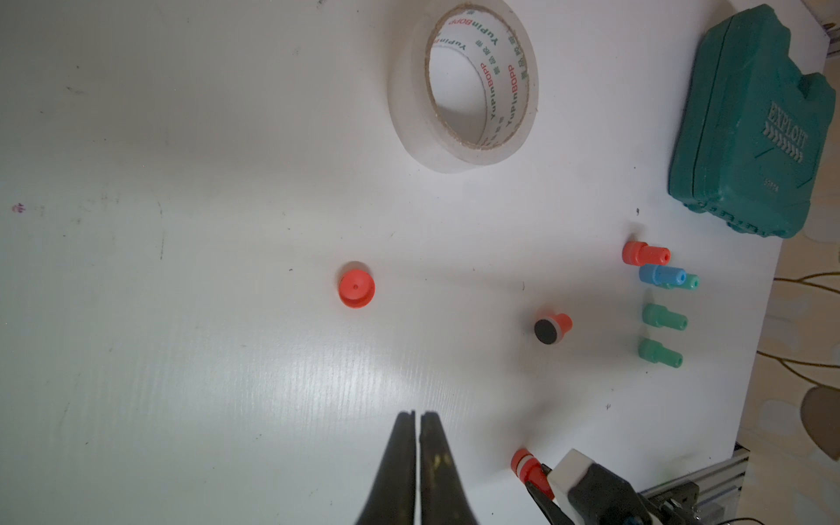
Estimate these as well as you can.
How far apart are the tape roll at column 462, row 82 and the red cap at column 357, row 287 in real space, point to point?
Approx. 0.170 metres.
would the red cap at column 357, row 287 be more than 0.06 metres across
No.
